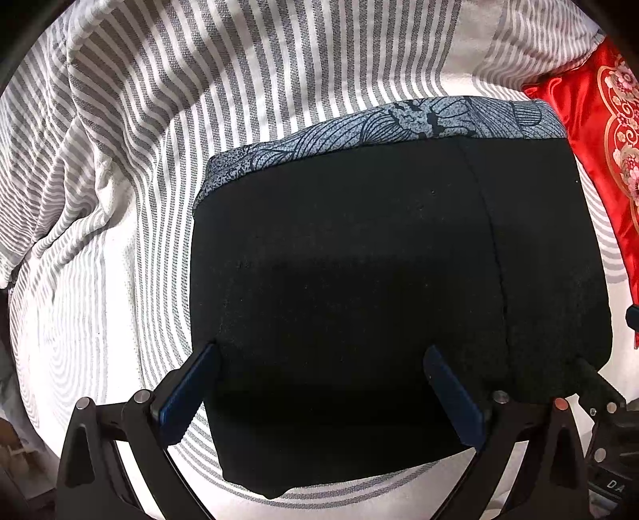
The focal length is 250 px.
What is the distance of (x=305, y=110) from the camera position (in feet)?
0.648

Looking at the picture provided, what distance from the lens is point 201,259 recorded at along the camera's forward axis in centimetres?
11.6

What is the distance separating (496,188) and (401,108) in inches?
2.49

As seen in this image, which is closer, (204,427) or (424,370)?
(424,370)

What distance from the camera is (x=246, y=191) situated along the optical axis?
11.3cm

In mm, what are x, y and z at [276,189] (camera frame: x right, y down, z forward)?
(-21, -39, 109)

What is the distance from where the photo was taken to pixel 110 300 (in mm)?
209

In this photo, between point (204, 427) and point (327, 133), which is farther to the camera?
point (204, 427)

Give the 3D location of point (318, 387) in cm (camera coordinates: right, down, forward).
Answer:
(-0.1, 4.7, 9.2)

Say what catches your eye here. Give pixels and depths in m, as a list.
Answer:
- black garment (360, 288): 0.096 m

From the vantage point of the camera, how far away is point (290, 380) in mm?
94

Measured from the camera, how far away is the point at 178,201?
20.7 centimetres

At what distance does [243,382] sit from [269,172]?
0.325 ft

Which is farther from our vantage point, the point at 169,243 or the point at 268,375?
the point at 169,243

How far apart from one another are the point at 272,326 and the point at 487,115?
0.163 m

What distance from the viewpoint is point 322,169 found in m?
0.107

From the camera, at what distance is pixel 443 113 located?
0.100 metres
